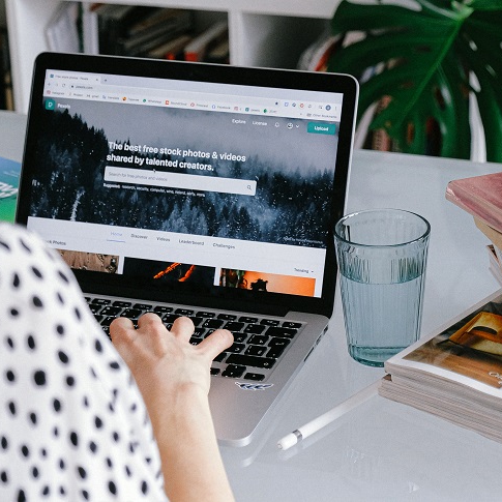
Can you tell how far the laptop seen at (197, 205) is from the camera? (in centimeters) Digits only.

130.0

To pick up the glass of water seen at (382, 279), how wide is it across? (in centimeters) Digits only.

7.3

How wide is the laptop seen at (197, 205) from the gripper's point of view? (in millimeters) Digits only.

325

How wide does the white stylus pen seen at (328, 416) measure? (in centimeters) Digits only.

0.9

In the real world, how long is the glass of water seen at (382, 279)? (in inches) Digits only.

5.4

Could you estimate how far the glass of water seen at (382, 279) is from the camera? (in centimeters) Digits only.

118.7

